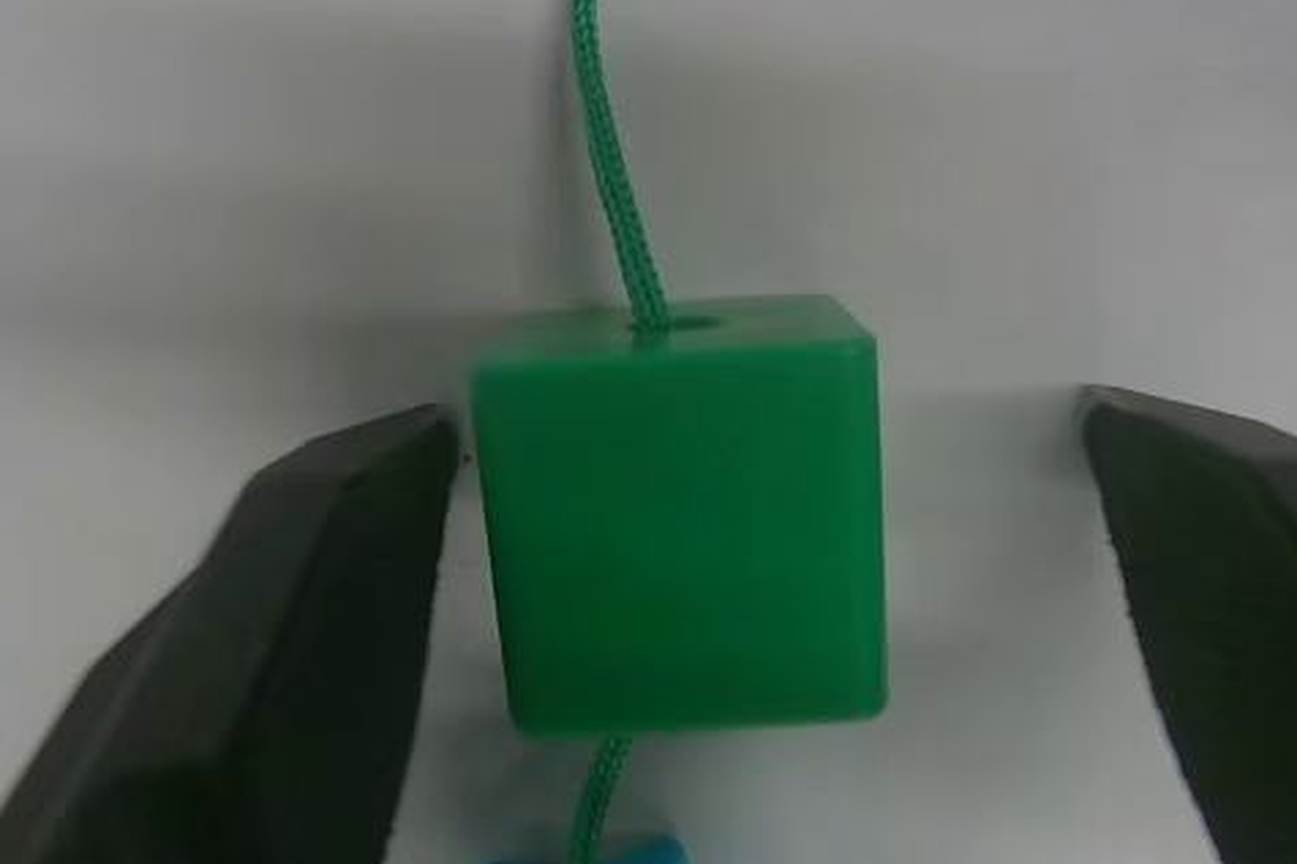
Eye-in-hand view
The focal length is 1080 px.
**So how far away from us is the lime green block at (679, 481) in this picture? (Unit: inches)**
Looks like 3.1 in.

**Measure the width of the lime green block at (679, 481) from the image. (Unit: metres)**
Just about 0.029 m.

